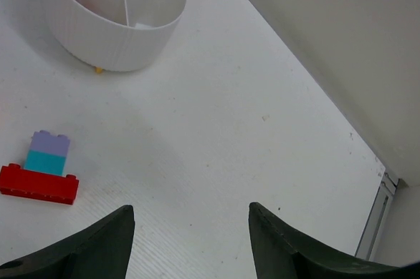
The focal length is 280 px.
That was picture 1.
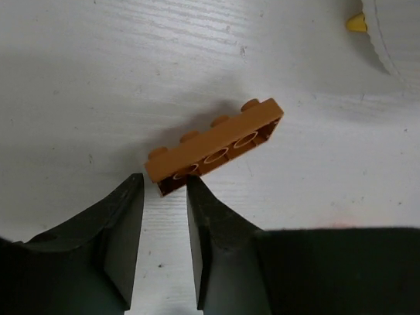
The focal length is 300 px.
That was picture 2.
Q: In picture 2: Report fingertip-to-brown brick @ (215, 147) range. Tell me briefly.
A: The brown brick @ (215, 147) sits 35 millimetres from the gripper's fingertips.
